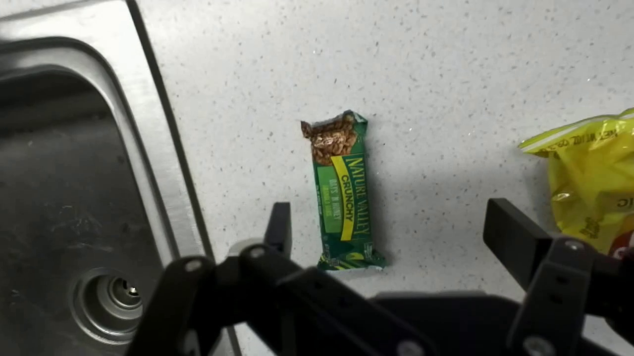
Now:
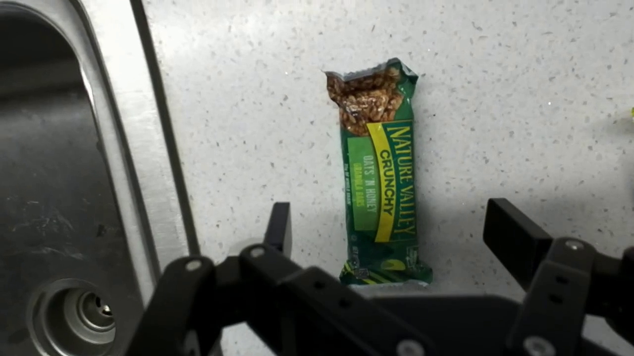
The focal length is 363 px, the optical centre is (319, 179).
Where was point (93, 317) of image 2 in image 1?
[122, 297]
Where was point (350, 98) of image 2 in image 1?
[318, 138]
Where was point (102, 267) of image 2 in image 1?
[129, 258]
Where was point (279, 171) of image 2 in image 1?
[269, 188]
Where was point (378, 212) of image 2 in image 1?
[342, 219]
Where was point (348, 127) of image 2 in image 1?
[317, 160]
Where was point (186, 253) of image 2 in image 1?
[201, 250]
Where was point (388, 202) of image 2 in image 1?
[349, 212]
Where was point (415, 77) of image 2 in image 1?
[365, 122]
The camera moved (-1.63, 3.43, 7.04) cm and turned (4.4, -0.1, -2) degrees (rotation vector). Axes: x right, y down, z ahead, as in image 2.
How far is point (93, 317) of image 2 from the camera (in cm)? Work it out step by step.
Same point in image 1: (122, 297)
Lens distortion: small
Corrected for the turn = (122, 297) rotated by (-4.4, 0.1, 2) degrees = (113, 321)
Disparity in x = 113 - 93 = 20 px
Pixels from centre = 113 - 319 = -206 px
Depth = (focal length · move right - pixels from centre · move ahead) / disparity = (363 · (-1.63) - (-206) · 7.04) / 20 = (-591.69 - (-1450.24)) / 20 = 858.55 / 20 = 42.9 cm
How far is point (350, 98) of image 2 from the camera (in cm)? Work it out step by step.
Same point in image 1: (318, 138)
Lens distortion: small
Corrected for the turn = (318, 138) rotated by (-4.4, 0.1, 2) degrees = (320, 166)
Disparity in y = 166 - 98 = 68 px
Pixels from centre = 166 - 179 = -13 px
Depth = (focal length · move down - pixels from centre · move ahead) / disparity = (363 · 3.43 - (-13) · 7.04) / 68 = (1245.09 - (-91.52)) / 68 = 1336.61 / 68 = 19.7 cm
